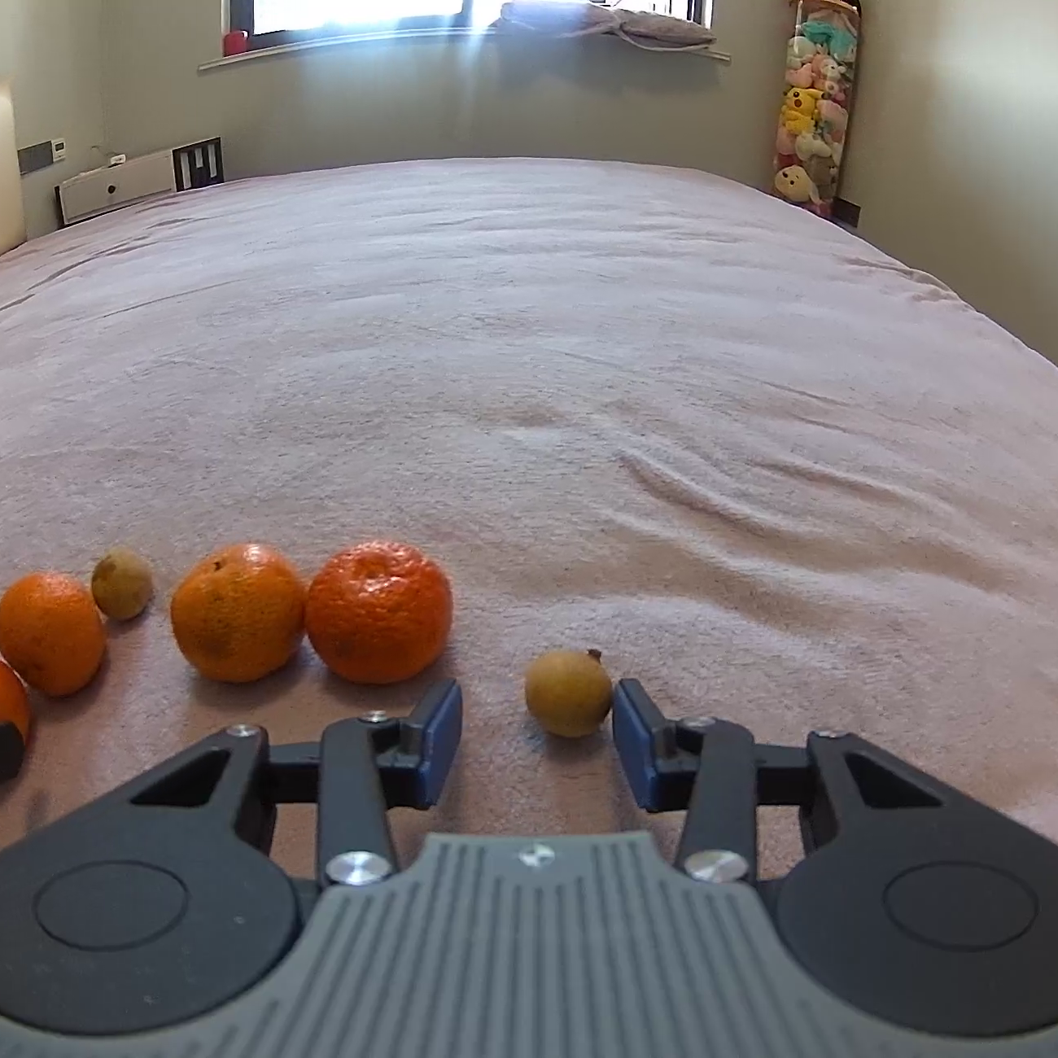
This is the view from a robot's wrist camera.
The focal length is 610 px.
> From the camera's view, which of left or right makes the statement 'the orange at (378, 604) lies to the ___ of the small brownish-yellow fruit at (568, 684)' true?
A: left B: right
A
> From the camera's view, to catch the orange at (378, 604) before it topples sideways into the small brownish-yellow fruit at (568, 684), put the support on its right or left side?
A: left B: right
B
